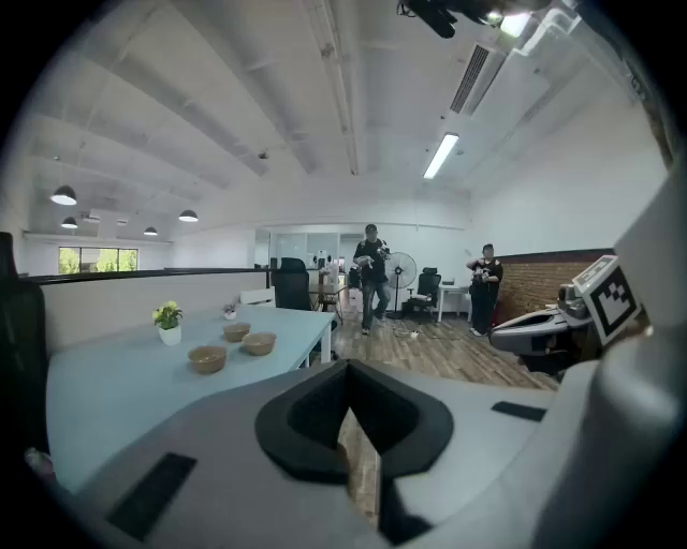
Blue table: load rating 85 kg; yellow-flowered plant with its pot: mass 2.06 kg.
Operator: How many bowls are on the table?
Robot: There are three bowls on the table.
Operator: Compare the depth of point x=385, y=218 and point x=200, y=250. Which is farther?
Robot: Point x=200, y=250.
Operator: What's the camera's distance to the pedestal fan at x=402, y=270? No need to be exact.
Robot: 342 cm.
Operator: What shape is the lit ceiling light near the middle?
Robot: It is a long, thin rectangle.
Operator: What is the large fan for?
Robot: It is used to move air and keep people cool.
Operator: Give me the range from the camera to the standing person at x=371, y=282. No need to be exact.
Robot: 259 cm.
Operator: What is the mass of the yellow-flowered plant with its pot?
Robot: 2.06 kg
